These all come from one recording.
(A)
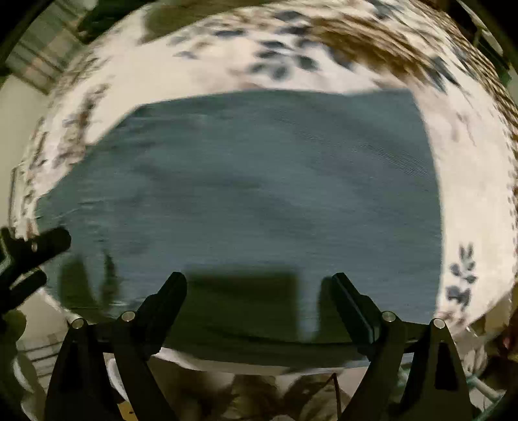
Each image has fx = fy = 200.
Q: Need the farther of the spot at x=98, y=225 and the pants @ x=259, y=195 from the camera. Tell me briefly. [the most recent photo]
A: The spot at x=98, y=225, by depth.
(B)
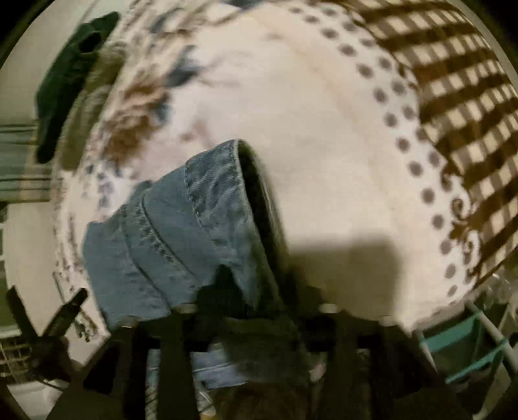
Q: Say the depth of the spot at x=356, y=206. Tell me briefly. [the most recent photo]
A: 117mm from the camera.
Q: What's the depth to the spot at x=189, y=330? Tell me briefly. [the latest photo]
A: It's roughly 66mm from the lens.
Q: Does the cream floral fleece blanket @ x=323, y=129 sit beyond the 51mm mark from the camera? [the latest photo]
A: yes
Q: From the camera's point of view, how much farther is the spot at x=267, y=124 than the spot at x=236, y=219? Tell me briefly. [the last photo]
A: I'd say 31mm.
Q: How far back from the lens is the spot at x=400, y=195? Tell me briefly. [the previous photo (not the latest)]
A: It's 136mm away.
